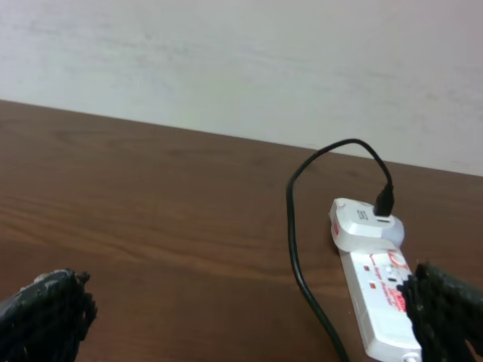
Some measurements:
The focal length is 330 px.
1. Q: lateral offset of the white adapter from the end effector's fingertips. (Unit: centimetres) A rough figure will do. Return JSON. Positive means right.
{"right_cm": 13}
2. In gripper-forward terms, how far away is the white adapter from the tips? (Unit: centimetres) A rough figure will do. Return JSON.
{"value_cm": 20}
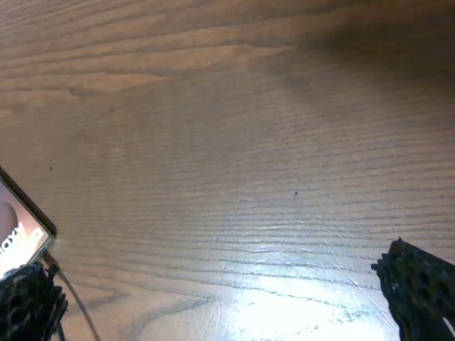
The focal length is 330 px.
3. Q: lateral offset of the phone from the end effector's fingertips. (Unit: centimetres) A rough figure will do. Return JSON. Positive means right.
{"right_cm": -21}
4. In gripper-forward terms, how far away is the phone from the tips? (Unit: centimetres) A rough figure will do. Return JSON.
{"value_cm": 20}
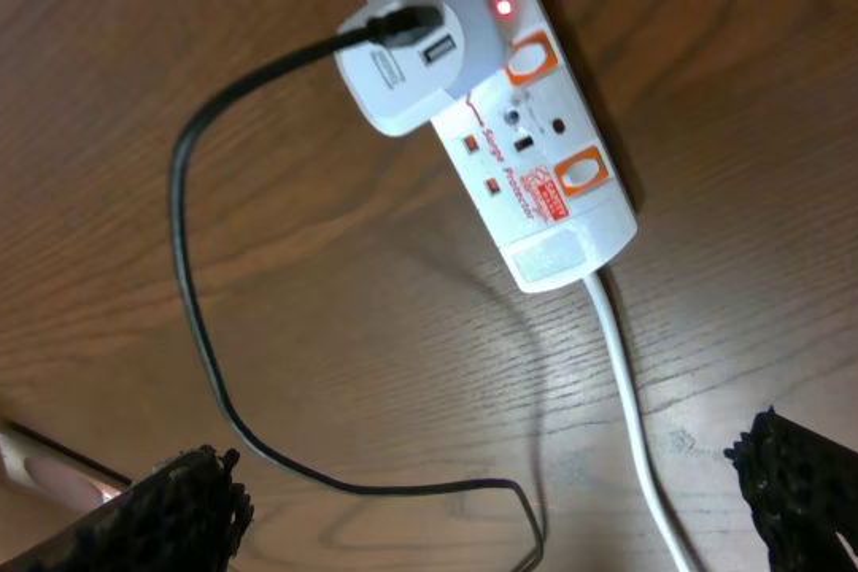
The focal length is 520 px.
5. In gripper-forward terms, how far away is the white adapter seen at [482, 80] from the tips? (Unit: centimetres) A rough figure will do. Return JSON.
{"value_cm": 15}
